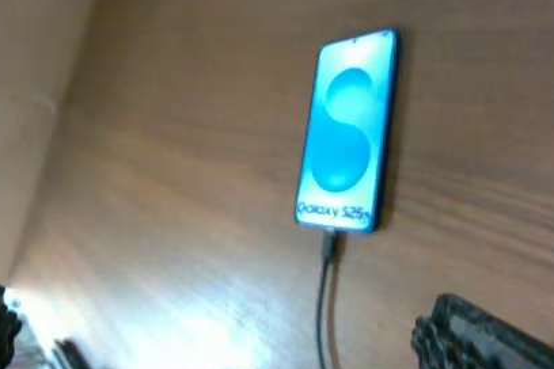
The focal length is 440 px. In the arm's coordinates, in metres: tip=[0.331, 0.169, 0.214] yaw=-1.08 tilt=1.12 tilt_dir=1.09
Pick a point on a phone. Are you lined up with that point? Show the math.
Phone: at (338, 201)
Spot straight below the gripper: (546, 331)
Gap right in the picture ≈ -0.112 m
Gap up in the picture ≈ 0.094 m
Picture right, in the arm's axes = (cos(yaw), sin(yaw)) = (cos(-1.08), sin(-1.08)) = (0.471, -0.882)
Picture up, in the arm's axes = (-sin(yaw), cos(yaw)) = (0.882, 0.471)
Move = gap right · picture right + gap up · picture up = -0.112 · (0.471, -0.882) + 0.094 · (0.882, 0.471) = (0.030, 0.143) m
Goal = tip + move = (0.331, 0.169) + (0.030, 0.143) = (0.361, 0.312) m
Distance to move = √(0.030² + 0.143²) = 0.146 m
Lined up (within 0.02 m)? 0.146 ≥ 0.02, so no
